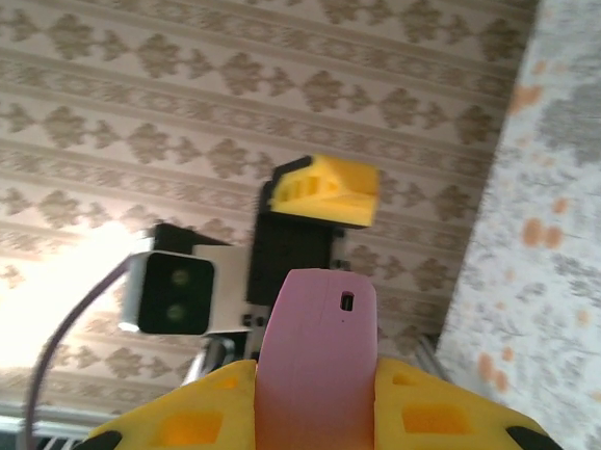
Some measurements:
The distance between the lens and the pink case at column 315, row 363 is 3.3 in.
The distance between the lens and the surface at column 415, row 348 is 31.8 in.
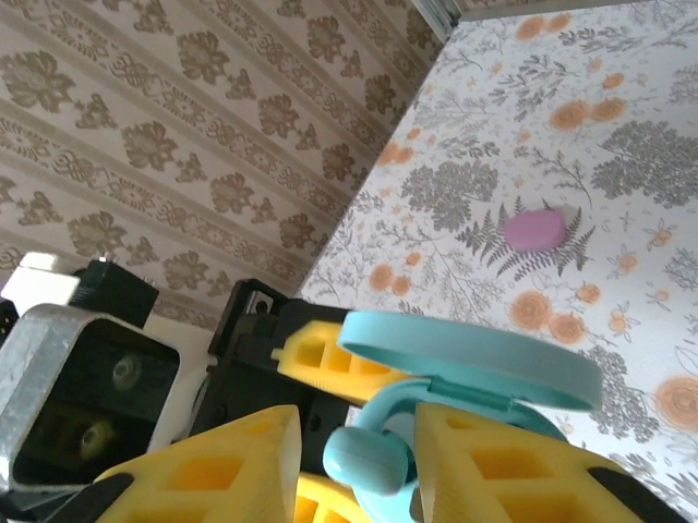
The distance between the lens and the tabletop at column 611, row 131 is 17.9 in.
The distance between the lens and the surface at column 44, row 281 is 5.2 in.
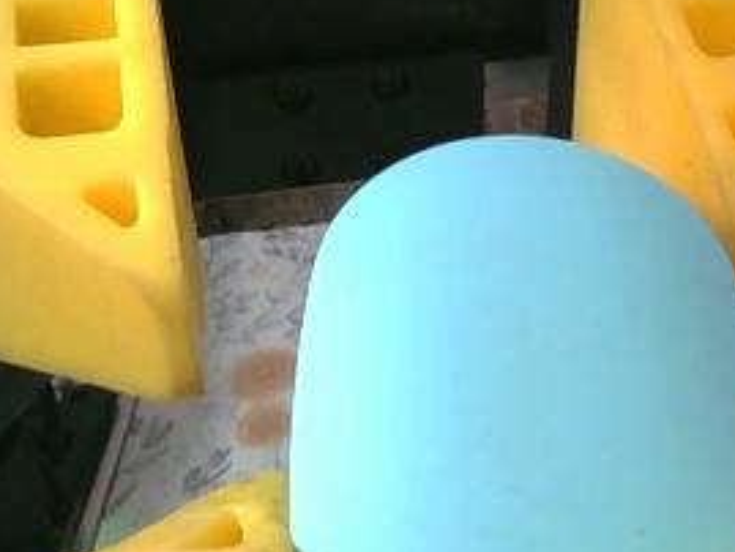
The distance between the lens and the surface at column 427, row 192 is 3.9 in.
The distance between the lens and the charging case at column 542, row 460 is 3.2 in.
